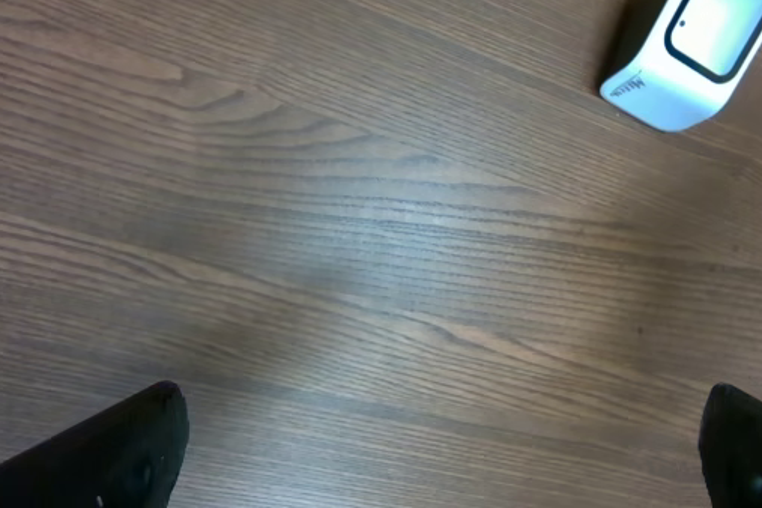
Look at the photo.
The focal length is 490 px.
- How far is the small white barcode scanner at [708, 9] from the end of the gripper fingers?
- The gap is 395 millimetres.
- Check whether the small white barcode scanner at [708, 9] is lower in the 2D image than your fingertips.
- No.
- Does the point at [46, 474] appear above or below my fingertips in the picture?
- In the picture, the point at [46, 474] is below the fingertips.
